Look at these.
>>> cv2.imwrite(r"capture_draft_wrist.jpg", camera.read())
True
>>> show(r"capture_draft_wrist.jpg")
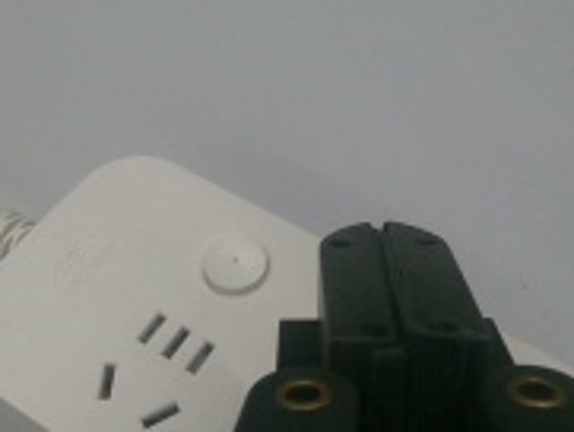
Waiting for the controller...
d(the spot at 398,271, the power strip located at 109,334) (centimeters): 8
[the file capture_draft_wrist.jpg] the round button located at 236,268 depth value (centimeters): 15
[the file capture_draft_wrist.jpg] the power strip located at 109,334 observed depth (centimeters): 15
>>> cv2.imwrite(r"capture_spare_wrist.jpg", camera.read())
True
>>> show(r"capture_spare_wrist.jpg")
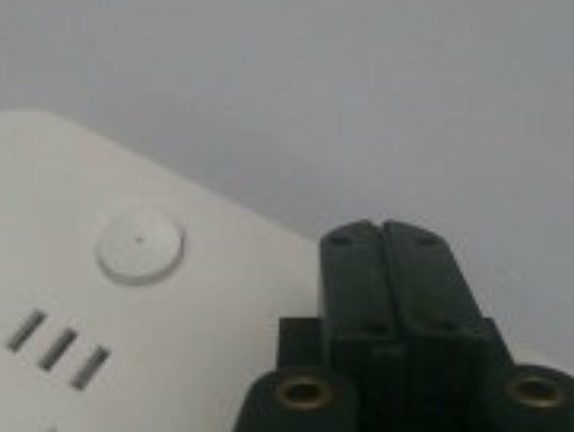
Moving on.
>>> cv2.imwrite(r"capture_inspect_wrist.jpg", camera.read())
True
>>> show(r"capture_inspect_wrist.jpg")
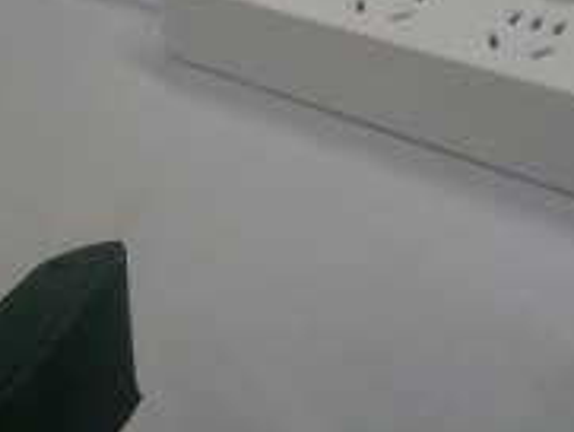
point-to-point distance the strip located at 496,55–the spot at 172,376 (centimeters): 11
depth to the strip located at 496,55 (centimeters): 18
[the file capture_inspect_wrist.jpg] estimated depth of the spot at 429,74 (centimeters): 19
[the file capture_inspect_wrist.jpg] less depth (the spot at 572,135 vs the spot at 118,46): spot at 572,135
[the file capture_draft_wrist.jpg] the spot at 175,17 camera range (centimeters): 25
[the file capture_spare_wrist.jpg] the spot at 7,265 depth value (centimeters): 12
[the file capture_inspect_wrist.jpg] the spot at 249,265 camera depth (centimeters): 18
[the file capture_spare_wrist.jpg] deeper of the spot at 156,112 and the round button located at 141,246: spot at 156,112
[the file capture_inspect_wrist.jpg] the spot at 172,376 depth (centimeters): 15
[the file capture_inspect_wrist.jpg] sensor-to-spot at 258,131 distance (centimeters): 21
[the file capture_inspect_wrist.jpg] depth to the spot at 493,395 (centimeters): 14
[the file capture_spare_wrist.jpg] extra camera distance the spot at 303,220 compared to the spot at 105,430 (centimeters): 6
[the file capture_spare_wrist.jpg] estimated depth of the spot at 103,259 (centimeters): 12
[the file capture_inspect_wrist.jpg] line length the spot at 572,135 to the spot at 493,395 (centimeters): 7
